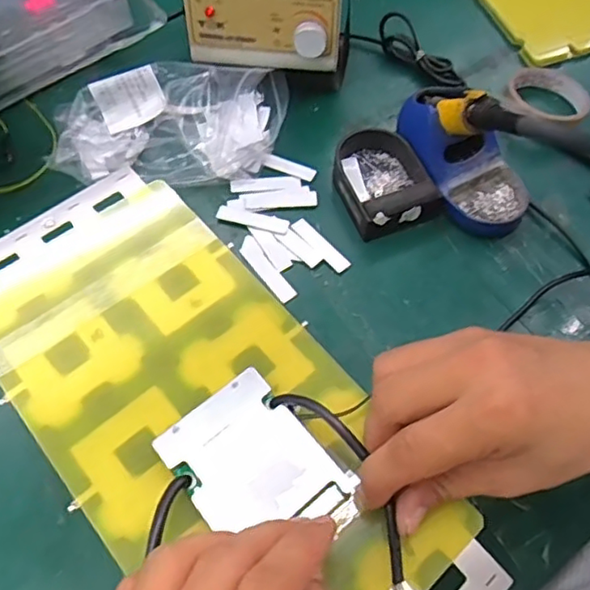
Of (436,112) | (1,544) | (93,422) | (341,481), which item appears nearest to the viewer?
(341,481)

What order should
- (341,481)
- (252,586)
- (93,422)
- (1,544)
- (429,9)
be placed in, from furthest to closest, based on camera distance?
(429,9)
(1,544)
(93,422)
(341,481)
(252,586)

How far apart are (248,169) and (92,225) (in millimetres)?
215

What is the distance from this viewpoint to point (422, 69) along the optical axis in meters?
0.61

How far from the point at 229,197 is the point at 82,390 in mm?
265

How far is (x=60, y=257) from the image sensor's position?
0.37m

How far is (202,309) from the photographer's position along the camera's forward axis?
1.147 feet

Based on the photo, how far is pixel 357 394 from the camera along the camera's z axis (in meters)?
0.32

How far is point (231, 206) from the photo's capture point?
1.795ft

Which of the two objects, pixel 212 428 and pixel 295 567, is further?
pixel 212 428

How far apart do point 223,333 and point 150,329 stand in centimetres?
4.0

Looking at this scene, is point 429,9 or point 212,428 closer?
point 212,428

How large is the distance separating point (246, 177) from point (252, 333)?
0.26 m

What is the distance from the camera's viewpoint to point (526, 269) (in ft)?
1.69

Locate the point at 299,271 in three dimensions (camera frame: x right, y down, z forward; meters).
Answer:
(0.005, -0.020, 0.517)

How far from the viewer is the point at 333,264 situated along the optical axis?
0.52m

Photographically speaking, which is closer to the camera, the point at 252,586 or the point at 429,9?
the point at 252,586

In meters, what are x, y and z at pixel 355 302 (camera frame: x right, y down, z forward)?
(0.051, 0.006, 0.507)

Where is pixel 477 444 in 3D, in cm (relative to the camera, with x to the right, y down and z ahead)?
(7.4, 6.1, 24.5)

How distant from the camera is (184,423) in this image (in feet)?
1.01

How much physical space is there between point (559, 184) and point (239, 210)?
0.998 feet

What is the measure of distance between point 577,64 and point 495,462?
543mm

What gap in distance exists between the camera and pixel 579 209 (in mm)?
543
